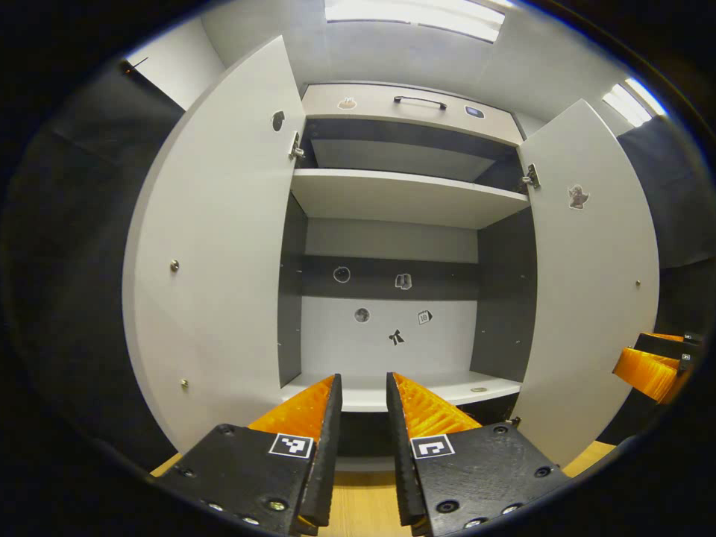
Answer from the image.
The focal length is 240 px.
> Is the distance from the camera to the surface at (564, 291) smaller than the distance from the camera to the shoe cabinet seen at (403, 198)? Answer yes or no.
yes
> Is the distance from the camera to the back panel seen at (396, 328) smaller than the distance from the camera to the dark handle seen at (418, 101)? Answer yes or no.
no
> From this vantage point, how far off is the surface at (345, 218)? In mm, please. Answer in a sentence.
The surface at (345, 218) has a depth from the camera of 556 mm.
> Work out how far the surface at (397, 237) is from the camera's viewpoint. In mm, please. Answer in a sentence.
The surface at (397, 237) is at a depth of 558 mm.
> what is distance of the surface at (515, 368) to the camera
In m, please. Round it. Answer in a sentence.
The surface at (515, 368) sits 0.33 m from the camera.
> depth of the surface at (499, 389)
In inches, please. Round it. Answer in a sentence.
From where the picture was taken, the surface at (499, 389) is about 12 in away.
